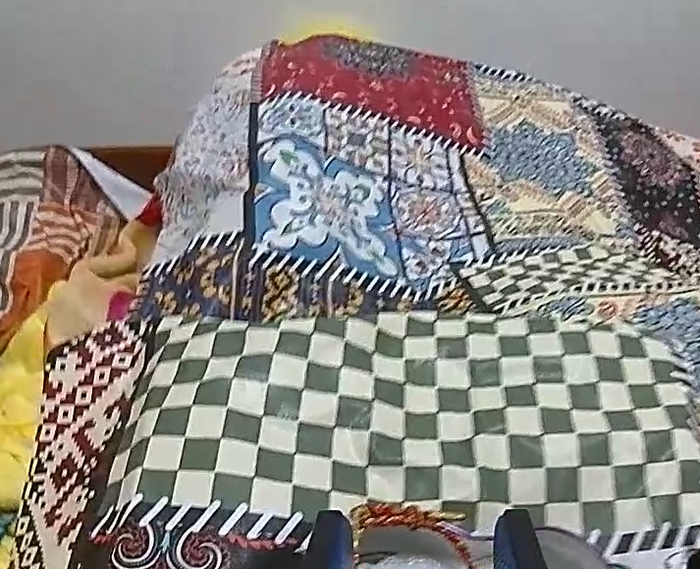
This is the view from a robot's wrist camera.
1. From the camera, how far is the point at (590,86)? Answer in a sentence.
In this image, the depth of the point at (590,86) is roughly 136.7 cm.
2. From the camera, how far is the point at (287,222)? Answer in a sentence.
In this image, the depth of the point at (287,222) is roughly 44.3 cm.
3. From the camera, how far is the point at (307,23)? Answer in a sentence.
In this image, the depth of the point at (307,23) is roughly 128.2 cm.
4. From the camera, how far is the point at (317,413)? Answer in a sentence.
In this image, the depth of the point at (317,413) is roughly 24.2 cm.
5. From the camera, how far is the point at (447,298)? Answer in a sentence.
In this image, the depth of the point at (447,298) is roughly 45.4 cm.
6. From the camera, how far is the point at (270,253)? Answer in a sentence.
In this image, the depth of the point at (270,253) is roughly 41.9 cm.
